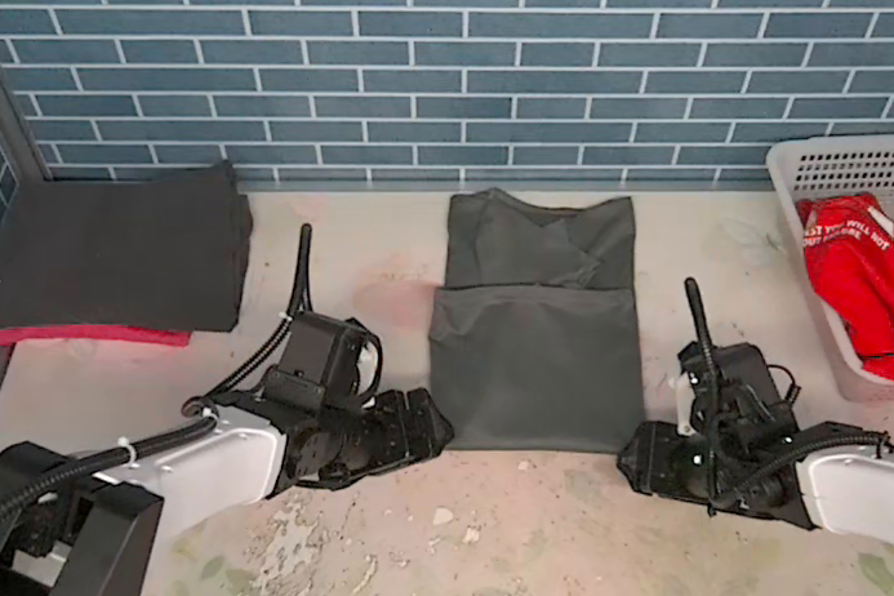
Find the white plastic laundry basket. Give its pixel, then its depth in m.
(801, 172), 1.164 m
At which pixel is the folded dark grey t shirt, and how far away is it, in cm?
(177, 234), 112.8 cm
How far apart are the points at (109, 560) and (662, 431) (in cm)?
52.6
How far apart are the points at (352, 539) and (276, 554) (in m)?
0.074
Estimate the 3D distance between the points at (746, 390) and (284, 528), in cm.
47.0
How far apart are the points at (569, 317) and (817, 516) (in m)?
0.455
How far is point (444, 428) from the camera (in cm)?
91.6
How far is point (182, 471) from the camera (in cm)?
56.8
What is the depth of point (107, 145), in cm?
122.4
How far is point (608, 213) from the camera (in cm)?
118.8
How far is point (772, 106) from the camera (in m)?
1.181
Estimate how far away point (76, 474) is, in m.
0.519
